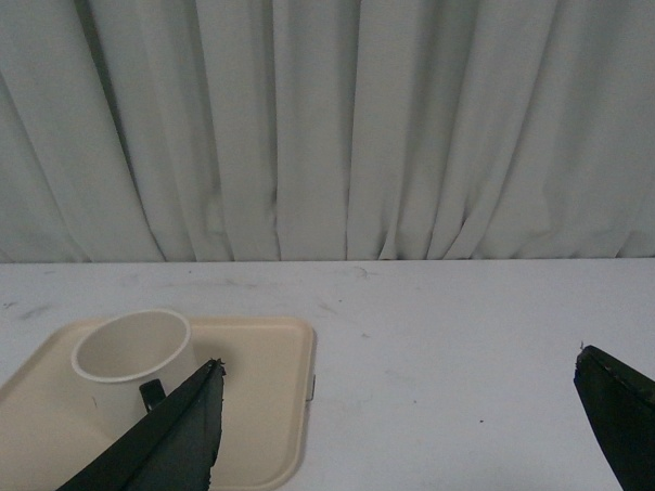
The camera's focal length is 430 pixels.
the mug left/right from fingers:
22 cm left.
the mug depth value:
43 cm.
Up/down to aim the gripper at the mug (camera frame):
Down.
